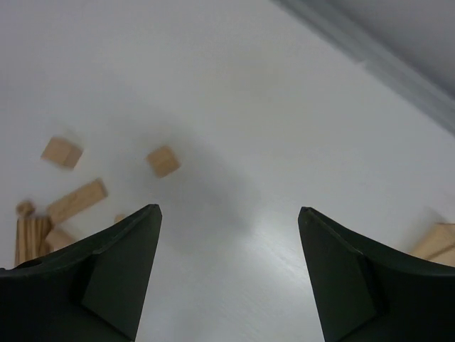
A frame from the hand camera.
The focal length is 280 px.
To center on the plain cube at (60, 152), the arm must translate left.
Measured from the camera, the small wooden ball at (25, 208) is 352 mm away.
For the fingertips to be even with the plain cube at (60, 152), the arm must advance 168 mm.
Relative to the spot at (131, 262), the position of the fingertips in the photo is higher.
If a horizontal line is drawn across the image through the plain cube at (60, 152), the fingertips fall below it.
